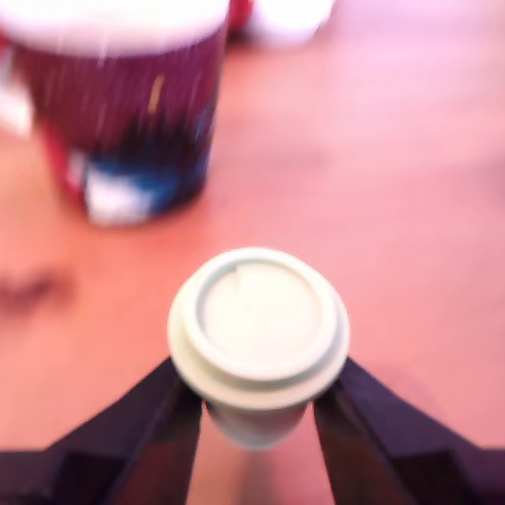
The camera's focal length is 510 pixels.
the cup near [259, 330] width, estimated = 3.4 cm
depth reading for the cup near [259, 330] = 9.7 cm
